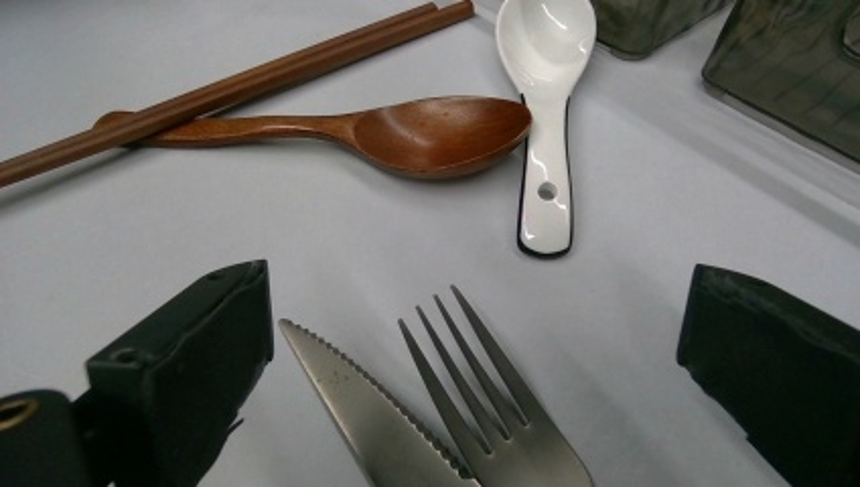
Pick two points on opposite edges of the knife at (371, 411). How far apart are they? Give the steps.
Real span ≈ 1.5 cm
Edge pixels: (346, 437), (389, 394)
Span in the image = √((389 - 346)² + (437 - 394)²) = 61 px
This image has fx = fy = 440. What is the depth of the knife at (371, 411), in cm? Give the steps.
Depth = focal length · real span / span in the image = 440 · 1.5 / 61 = 10.8 cm
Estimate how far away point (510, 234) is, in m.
0.15
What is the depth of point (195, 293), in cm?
6.9
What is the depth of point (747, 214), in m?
0.14
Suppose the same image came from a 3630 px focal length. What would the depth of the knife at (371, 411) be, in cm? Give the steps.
Depth = focal length · real span / span in the image = 3630 · 1.5 / 61 = 89.3 cm
